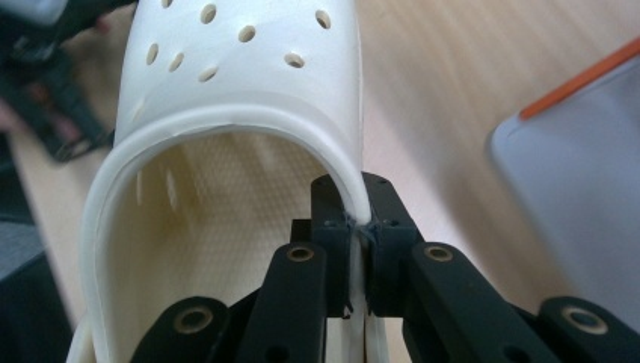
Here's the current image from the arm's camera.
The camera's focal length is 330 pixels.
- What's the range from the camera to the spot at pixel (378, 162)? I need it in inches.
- 9.5in
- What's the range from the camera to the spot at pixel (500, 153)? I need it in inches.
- 9.2in
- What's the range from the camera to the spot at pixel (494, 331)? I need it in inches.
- 2.0in
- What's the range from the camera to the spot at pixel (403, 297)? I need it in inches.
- 3.1in
